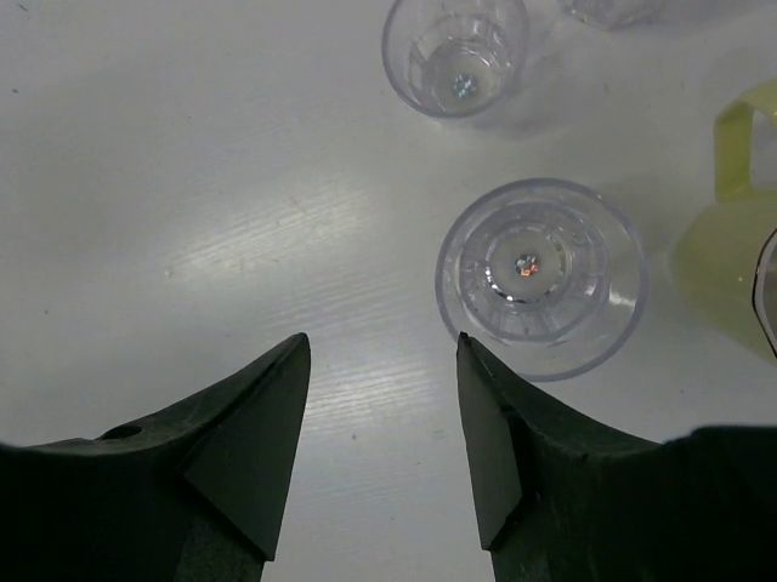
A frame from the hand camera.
how far is the yellow-green mug near (724, 261) away from the gripper tips
Use inches. About 5.4 inches.
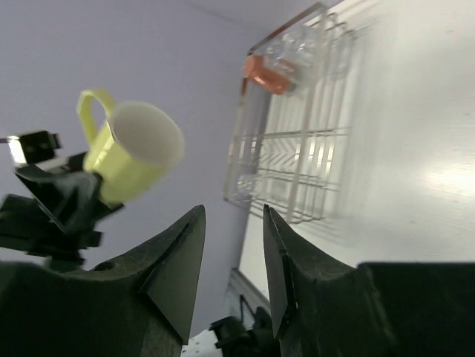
how far is the yellow-green mug near (137, 145) away from the gripper tips
Use inches. About 6.9 inches.
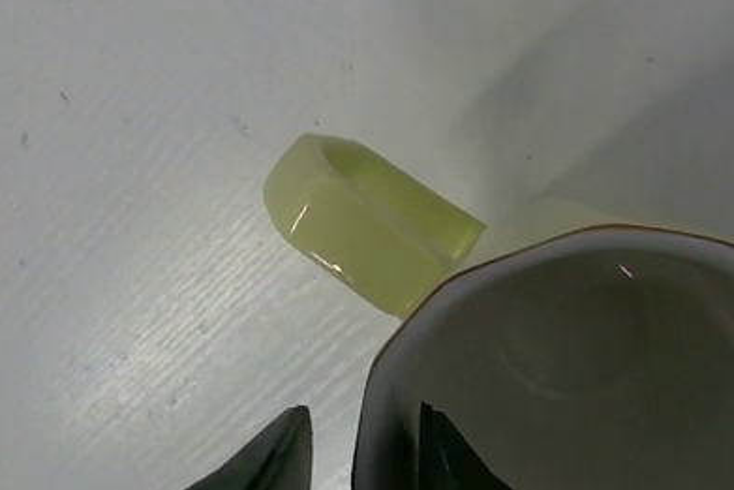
how far is the mug near (633, 372) away from the gripper tips
Use inches. About 4.1 inches.
